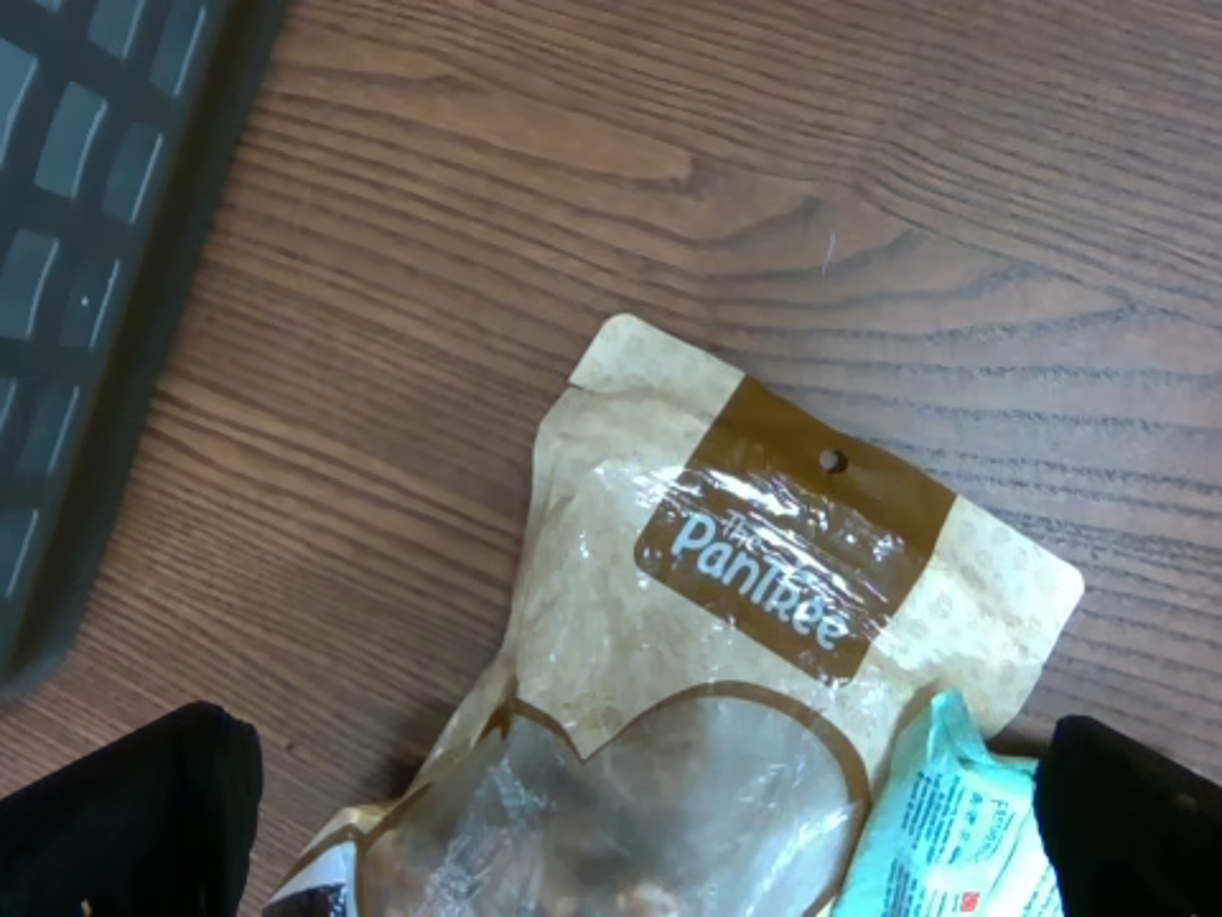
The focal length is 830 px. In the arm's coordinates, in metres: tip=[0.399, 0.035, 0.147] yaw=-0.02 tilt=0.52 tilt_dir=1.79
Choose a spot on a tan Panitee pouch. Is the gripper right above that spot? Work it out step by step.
Tan Panitee pouch: pixel (770, 587)
Where the gripper would land: (698, 607)
Offset right in the image ≈ 0.019 m
Offset up in the image ≈ 0.005 m
Image right, in the arm's axes = (cos(yaw), sin(yaw)) = (cos(-0.02), sin(-0.02)) = (1.000, -0.020)
Image up, in the arm's axes = (-sin(yaw), cos(yaw)) = (0.020, 1.000)
Move = offset right * image right + offset up * image up = 0.019 * (1.000, -0.020) + 0.005 * (0.020, 1.000) = (0.019, 0.005) m
Target = tip + move = (0.399, 0.035) + (0.019, 0.005) = (0.418, 0.040) m
Distance to move = sqrt(0.019^2 + 0.005^2) = 0.01965 m
Lined up (within 0.02 m)? 0.01965 < 0.02, so yes
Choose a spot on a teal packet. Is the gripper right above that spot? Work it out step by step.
Teal packet: pixel (950, 857)
Where the gripper would land: (698, 607)
Offset right in the image ≈ 0.063 m
Offset up in the image ≈ -0.060 m
Image right, in the arm's axes = (cos(yaw), sin(yaw)) = (cos(-0.02), sin(-0.02)) = (1.000, -0.020)
Image up, in the arm's axes = (-sin(yaw), cos(yaw)) = (0.020, 1.000)
Move = offset right * image right + offset up * image up = 0.063 * (1.000, -0.020) + (-0.060) * (0.020, 1.000) = (0.062, -0.061) m
Target = tip + move = (0.399, 0.035) + (0.062, -0.061) = (0.461, -0.026) m
Distance to move = sqrt(0.062^2 + (-0.061)^2) = 0.087 m
Lined up (within 0.02 m)? 0.087 >= 0.02, so no
